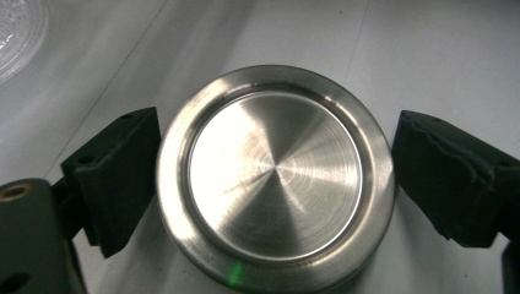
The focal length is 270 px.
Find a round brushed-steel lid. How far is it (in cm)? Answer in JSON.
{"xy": [275, 172], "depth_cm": 7.9}
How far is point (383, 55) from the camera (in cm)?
12.1
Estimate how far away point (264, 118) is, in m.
0.085
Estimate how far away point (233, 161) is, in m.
0.081
